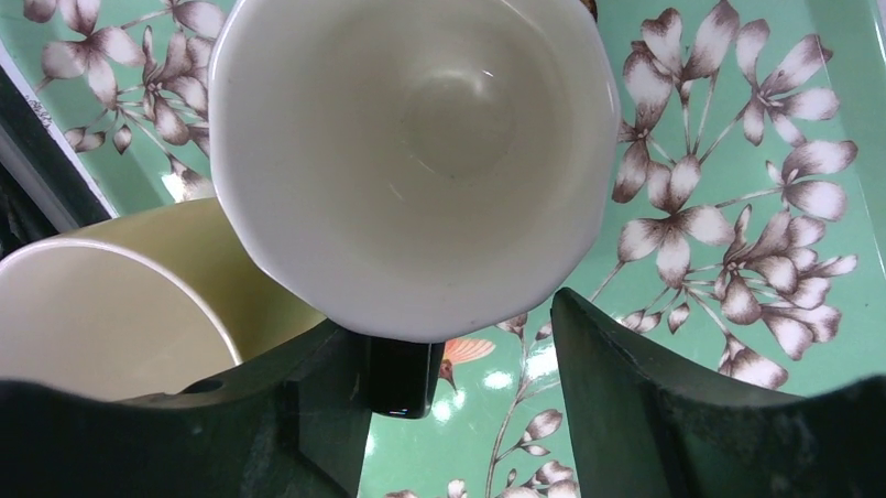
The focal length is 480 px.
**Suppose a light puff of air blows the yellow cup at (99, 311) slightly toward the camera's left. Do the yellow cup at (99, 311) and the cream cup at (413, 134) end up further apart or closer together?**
Further apart

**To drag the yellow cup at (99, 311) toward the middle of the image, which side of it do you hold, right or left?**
Right

